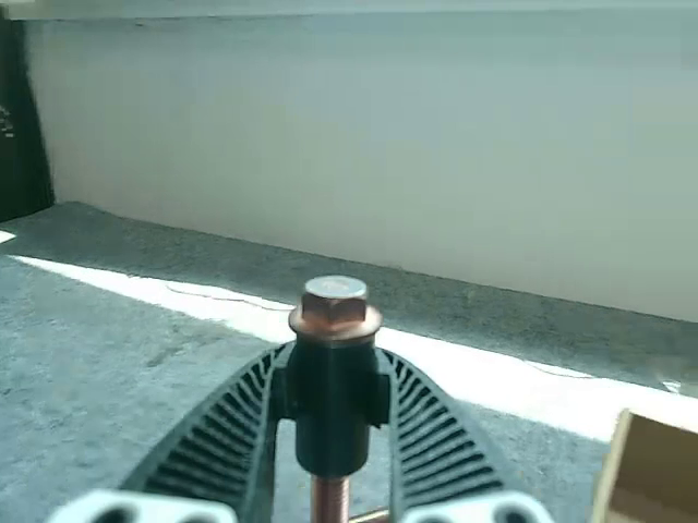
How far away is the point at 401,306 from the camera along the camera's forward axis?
0.450 m

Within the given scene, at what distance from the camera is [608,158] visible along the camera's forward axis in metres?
0.403

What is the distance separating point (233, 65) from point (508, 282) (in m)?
0.361

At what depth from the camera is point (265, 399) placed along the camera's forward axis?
4.04 inches

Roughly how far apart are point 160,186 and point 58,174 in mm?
200

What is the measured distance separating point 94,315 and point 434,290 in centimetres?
31.2

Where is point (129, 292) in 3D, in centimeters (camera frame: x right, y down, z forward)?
(-22.4, 2.9, 47.7)

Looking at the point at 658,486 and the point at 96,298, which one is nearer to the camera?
the point at 658,486

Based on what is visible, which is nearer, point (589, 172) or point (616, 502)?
point (616, 502)

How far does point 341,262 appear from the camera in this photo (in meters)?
0.539

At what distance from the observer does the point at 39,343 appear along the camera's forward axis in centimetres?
39.8

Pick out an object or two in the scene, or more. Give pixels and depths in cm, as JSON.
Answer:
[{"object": "held assembly", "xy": [329, 405], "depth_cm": 11.4}]

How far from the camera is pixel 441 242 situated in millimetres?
493

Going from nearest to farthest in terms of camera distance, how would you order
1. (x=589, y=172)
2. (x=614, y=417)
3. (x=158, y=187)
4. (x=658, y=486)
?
1. (x=658, y=486)
2. (x=614, y=417)
3. (x=589, y=172)
4. (x=158, y=187)

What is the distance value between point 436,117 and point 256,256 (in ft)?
0.813

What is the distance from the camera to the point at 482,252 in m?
0.478

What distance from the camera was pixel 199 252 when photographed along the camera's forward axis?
1.860 ft

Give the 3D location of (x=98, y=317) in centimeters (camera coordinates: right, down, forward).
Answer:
(-23.1, 4.9, 43.5)
